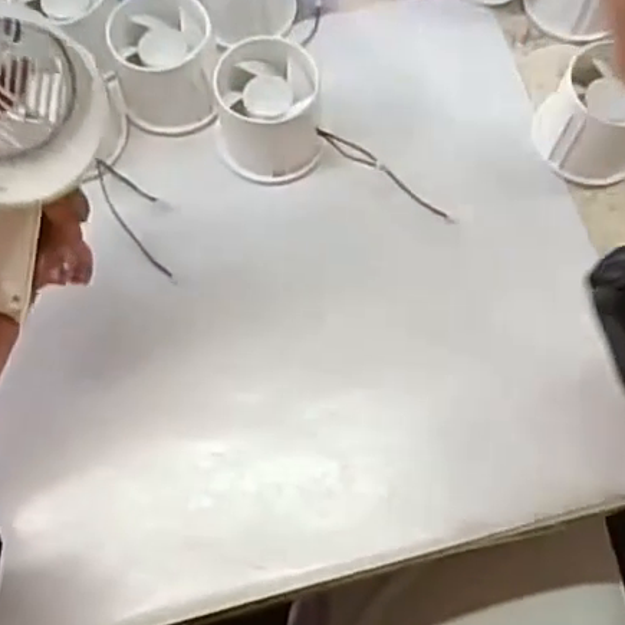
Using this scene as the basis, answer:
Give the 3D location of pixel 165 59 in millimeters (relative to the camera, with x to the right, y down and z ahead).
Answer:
(-73, -128, 402)

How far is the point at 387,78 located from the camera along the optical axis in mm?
434

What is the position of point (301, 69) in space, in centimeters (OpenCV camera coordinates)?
(-0.5, -12.2, 39.8)

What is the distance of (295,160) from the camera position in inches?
16.32

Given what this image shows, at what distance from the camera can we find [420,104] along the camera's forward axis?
1.416ft

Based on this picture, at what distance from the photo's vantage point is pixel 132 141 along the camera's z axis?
423mm

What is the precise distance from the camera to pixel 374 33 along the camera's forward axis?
0.442 metres

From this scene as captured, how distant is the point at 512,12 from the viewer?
0.452 meters

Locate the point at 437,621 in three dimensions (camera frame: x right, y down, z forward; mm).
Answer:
(79, 194, 513)

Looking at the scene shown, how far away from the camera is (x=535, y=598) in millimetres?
505

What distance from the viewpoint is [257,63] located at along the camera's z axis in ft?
1.302

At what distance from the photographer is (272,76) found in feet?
1.302
